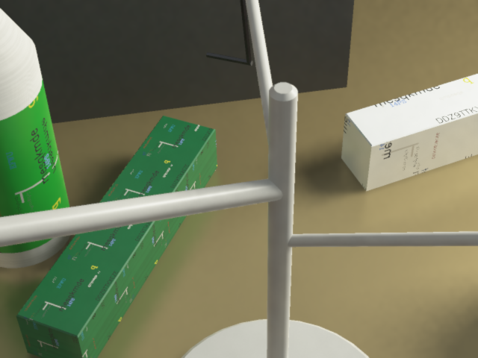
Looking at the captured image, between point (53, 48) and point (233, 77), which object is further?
point (233, 77)

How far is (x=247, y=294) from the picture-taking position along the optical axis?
1.903 feet

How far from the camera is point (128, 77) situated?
2.249 feet

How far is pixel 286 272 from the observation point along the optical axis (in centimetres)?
40.8

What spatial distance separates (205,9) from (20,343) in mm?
269

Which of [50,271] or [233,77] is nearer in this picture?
[50,271]

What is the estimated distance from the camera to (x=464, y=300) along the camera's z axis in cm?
57.4

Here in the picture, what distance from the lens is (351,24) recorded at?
27.04 inches

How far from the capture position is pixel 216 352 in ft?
1.74

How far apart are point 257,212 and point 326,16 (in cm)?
16.2

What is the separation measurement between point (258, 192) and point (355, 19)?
0.47 metres

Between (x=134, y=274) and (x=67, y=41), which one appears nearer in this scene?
(x=134, y=274)

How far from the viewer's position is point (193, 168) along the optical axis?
0.62 m

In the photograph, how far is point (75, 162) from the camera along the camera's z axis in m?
0.67

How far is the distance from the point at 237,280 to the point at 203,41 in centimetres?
19.2

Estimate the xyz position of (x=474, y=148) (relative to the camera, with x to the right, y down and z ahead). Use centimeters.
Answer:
(17.3, -2.2, 66.3)

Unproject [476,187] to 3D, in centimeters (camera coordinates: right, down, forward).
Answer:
(16.9, 0.6, 64.6)
